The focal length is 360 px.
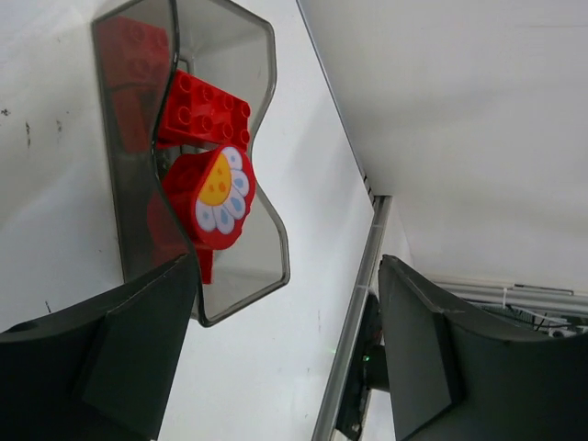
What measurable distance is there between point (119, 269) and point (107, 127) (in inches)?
3.06

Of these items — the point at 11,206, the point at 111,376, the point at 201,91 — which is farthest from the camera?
the point at 201,91

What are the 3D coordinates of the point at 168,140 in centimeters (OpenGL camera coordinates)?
(-6.4, 4.3, -18.5)

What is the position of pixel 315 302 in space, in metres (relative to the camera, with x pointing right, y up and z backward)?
(0.025, -0.090, -0.413)

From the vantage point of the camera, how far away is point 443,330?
0.076m

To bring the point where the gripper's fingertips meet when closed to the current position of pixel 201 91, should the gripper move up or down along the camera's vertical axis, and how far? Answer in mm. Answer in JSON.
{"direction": "up", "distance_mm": 86}

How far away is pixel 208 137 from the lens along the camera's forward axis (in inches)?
7.64

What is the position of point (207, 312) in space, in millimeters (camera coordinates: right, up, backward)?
(-42, -43, -172)

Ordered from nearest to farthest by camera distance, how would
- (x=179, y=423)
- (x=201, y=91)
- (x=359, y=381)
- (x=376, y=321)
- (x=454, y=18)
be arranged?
(x=201, y=91), (x=179, y=423), (x=454, y=18), (x=359, y=381), (x=376, y=321)

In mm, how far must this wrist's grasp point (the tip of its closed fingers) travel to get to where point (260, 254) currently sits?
81

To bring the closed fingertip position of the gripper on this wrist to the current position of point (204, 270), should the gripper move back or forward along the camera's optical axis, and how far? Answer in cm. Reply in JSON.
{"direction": "forward", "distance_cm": 3.0}

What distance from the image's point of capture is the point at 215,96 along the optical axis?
0.199 m

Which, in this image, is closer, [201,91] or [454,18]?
[201,91]

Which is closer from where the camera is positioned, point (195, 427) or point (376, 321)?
point (195, 427)

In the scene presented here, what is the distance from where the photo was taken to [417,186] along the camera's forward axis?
1.993 ft

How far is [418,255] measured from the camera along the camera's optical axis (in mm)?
771

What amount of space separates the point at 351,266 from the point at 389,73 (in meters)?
0.263

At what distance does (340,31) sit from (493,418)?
1.537 ft

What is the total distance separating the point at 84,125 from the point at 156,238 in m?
0.069

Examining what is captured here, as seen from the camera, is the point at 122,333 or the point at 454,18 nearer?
the point at 122,333

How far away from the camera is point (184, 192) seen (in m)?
0.175

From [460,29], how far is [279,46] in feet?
0.697

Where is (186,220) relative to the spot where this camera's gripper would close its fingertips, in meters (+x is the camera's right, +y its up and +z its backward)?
(-0.045, 0.018, -0.022)

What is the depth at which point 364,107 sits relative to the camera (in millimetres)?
515

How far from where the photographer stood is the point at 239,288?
0.656ft

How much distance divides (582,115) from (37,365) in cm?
55.6

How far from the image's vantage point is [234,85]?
0.231m
